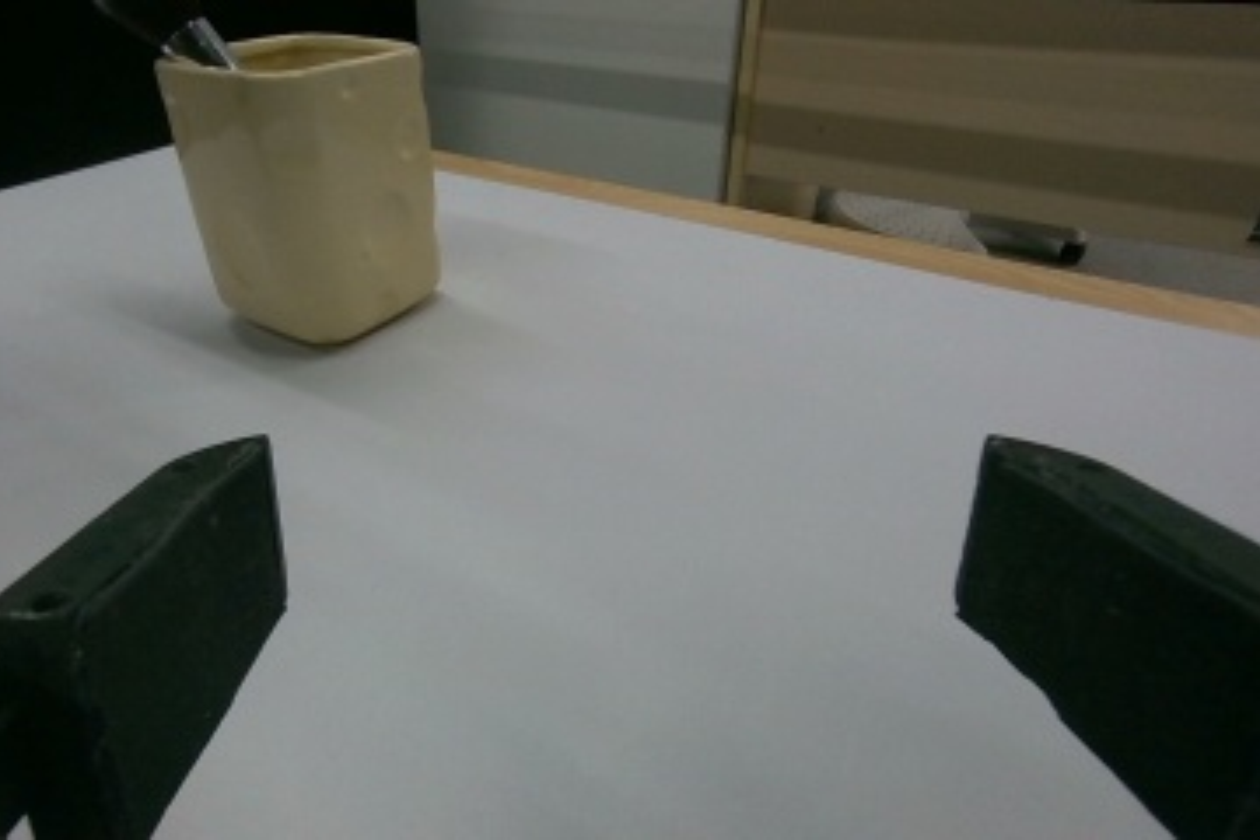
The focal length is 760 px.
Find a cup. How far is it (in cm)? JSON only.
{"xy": [309, 187], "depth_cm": 27.9}
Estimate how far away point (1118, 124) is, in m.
1.118
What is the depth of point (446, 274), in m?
0.385
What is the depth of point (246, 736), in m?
0.172
